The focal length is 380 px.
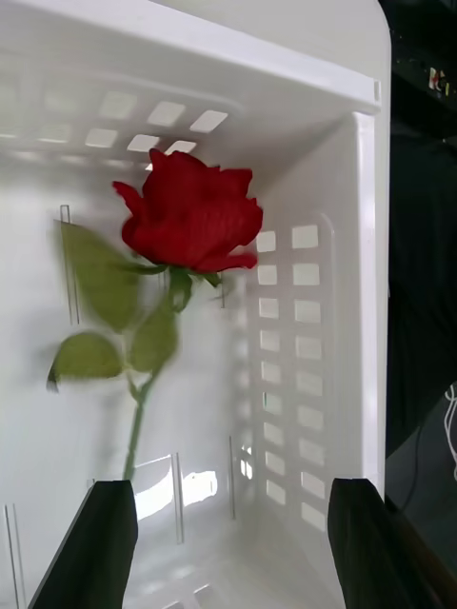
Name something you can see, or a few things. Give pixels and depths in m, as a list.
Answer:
- red rose (191, 214): 0.199 m

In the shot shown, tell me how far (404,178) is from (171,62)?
670 millimetres

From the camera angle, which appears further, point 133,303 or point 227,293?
point 227,293

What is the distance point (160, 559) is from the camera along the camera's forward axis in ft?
0.890

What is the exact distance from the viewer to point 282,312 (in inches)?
10.61

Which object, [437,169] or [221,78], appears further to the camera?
[437,169]

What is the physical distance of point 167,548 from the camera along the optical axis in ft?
0.898

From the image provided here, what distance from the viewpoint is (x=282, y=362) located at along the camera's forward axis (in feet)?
0.902

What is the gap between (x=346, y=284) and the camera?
0.736 ft

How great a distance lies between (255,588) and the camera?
280 millimetres

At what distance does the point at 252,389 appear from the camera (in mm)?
300

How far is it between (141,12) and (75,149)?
98 mm

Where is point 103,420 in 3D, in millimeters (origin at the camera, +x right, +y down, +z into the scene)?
(-79, 75, 244)

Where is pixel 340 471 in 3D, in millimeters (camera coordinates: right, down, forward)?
(76, 108, 241)

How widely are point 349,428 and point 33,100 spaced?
24.5 cm

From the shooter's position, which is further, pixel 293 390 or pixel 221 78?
pixel 293 390

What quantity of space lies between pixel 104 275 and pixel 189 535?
208 millimetres

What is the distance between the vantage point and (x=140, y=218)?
0.687 feet
